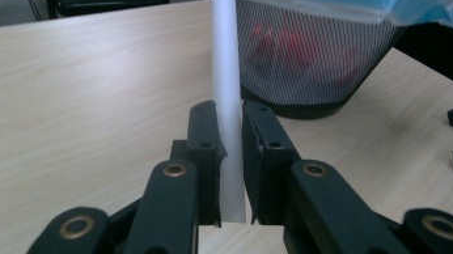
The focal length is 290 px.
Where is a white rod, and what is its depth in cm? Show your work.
Pixel: (225, 38)
Edges: (213, 87), (238, 85)
Apparent size = sqrt((238 - 213)^2 + (87 - 85)^2) = 25 px
Physical size ≈ 1.1 cm
Distance from the camera = focal length * physical size / apparent size = 290 * 1.1 / 25 = 12.8 cm
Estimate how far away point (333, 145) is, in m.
0.320
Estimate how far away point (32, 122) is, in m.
0.273
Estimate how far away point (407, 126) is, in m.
0.370
